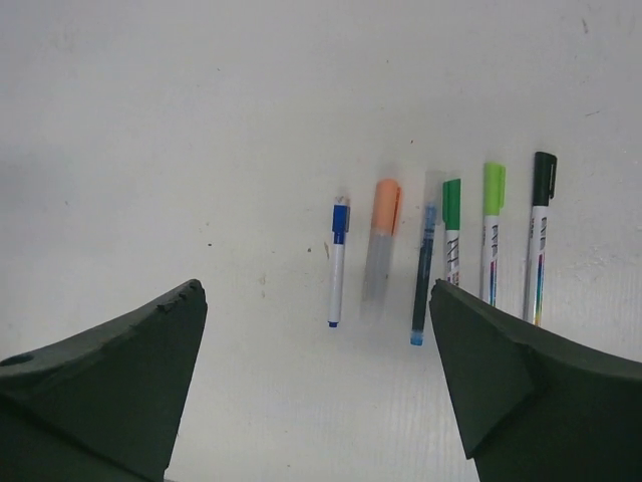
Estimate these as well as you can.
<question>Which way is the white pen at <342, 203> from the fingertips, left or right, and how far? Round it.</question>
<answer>2 centimeters right</answer>
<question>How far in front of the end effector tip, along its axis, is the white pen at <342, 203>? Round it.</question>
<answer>16 centimeters</answer>
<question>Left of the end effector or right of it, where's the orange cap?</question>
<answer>right</answer>
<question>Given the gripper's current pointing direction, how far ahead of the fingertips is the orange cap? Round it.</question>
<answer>16 centimeters</answer>
